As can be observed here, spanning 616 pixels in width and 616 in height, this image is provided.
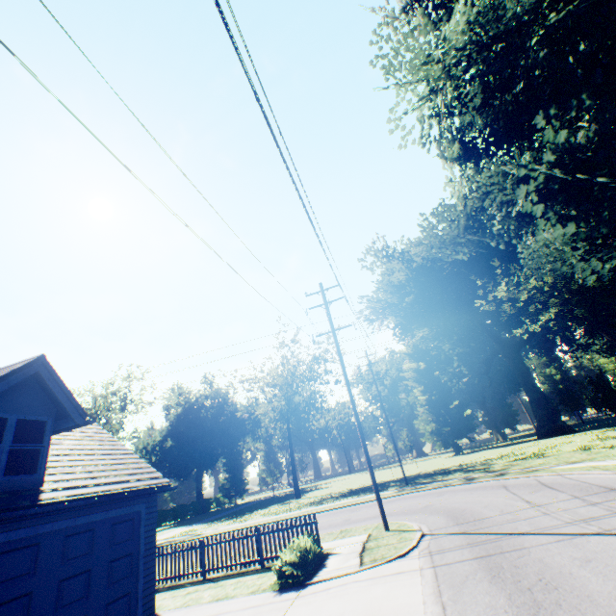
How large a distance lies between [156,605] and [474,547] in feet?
33.7

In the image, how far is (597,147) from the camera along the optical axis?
49.0ft

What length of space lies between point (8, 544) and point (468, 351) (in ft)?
177

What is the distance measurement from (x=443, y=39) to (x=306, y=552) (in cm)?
2430

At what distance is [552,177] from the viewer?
15.5 meters

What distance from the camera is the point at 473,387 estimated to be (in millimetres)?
63312

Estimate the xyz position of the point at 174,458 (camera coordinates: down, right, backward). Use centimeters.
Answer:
(2688, -2379, -5497)

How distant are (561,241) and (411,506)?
76.5 feet

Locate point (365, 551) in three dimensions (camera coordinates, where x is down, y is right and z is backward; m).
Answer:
(8.08, 1.90, -10.20)

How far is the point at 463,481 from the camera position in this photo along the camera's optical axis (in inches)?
795

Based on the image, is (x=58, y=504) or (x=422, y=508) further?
(x=422, y=508)

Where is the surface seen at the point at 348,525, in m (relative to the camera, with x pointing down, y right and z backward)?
(11.10, 2.09, -15.76)

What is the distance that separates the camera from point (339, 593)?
7.56 metres

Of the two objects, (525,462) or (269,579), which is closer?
(269,579)

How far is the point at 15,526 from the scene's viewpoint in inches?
274

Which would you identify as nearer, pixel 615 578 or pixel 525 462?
pixel 615 578

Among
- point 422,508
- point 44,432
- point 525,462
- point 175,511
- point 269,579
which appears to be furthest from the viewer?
point 175,511

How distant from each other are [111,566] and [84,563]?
94cm

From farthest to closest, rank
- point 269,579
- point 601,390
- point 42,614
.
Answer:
point 601,390 > point 269,579 > point 42,614

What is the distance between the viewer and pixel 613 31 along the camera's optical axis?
16734 millimetres

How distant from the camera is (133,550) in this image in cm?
955

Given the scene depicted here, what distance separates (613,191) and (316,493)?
42934mm

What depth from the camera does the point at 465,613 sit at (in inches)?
216
